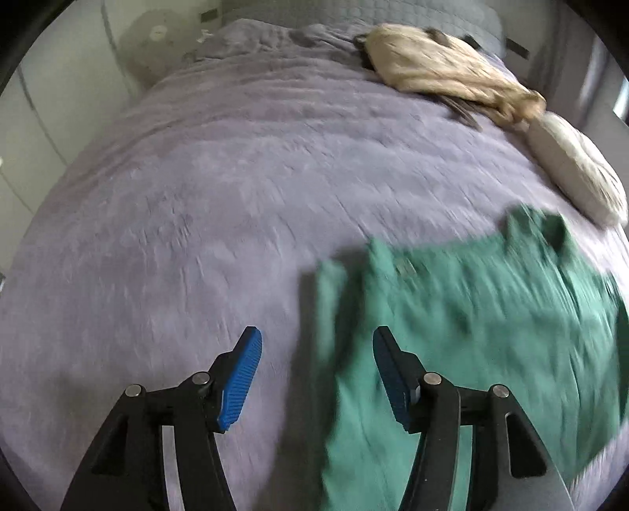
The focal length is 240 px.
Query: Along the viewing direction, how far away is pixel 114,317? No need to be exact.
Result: 17 cm
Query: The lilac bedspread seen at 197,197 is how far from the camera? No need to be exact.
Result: 23 cm
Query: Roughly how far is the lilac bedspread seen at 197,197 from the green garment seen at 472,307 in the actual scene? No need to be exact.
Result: 29 cm
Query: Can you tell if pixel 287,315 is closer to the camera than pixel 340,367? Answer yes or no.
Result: no
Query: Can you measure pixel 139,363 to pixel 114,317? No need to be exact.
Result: 6 cm
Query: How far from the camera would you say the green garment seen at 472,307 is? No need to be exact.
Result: 17 cm
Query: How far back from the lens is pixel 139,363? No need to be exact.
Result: 15 cm
